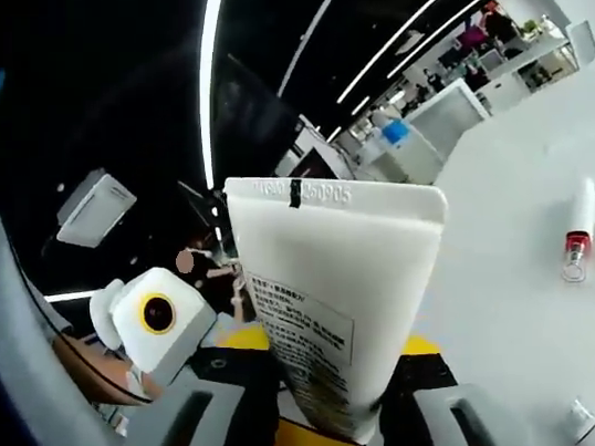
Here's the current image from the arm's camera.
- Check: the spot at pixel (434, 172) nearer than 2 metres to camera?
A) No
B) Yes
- A
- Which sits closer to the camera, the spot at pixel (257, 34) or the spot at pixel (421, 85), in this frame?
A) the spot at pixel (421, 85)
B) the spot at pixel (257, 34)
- B
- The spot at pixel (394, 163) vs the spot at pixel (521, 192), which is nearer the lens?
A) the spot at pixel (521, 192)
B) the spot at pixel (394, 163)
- A
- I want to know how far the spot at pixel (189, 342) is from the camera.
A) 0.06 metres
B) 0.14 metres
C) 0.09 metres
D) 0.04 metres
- B
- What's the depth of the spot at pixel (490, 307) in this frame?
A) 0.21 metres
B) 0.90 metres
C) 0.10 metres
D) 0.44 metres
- A
